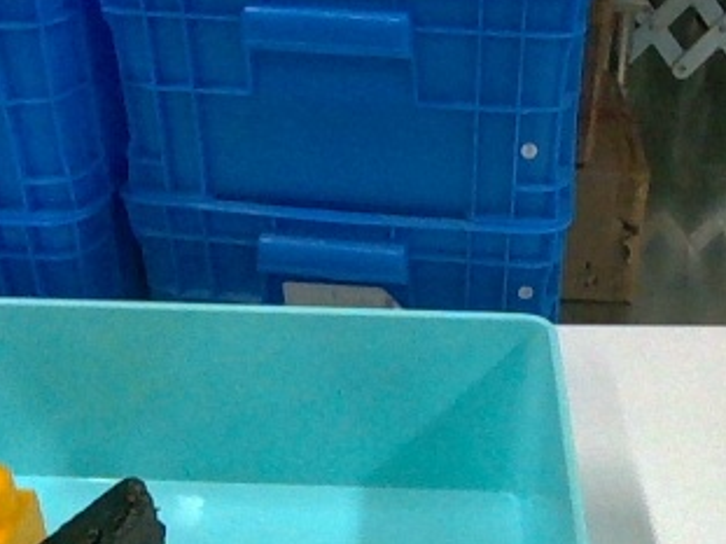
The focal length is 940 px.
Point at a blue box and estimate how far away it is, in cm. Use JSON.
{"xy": [377, 96], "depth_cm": 60.6}
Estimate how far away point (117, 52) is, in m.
0.614
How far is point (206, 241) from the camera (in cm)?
66.6
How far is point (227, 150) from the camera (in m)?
0.635
